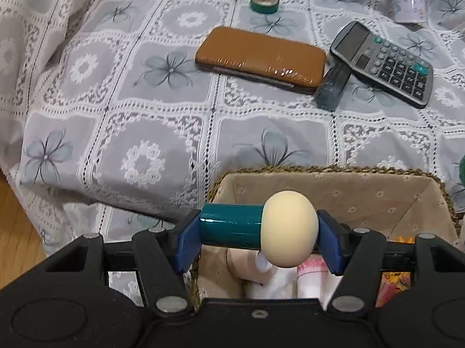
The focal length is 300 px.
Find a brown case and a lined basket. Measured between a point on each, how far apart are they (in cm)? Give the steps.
Brown case: at (260, 59), depth ≈ 34.0 cm
Lined basket: at (338, 194), depth ≈ 28.6 cm
Difference across the image ≈ 16.8 cm
Depth difference = 34.0 - 28.6 = 5.4 cm
Distance = sqrt(difference across the image^2 + depth difference^2) = sqrt(16.8^2 + 5.4^2) = 17.6 cm
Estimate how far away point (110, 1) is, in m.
0.432
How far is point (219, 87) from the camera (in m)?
0.331
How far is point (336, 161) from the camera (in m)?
0.284
